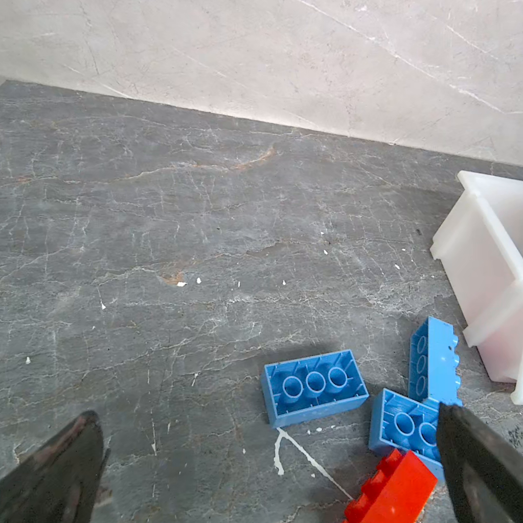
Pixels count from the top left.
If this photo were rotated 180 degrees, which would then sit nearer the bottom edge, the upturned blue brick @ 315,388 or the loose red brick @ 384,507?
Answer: the upturned blue brick
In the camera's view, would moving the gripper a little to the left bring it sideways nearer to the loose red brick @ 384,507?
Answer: no
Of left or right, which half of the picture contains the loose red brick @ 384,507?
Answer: right
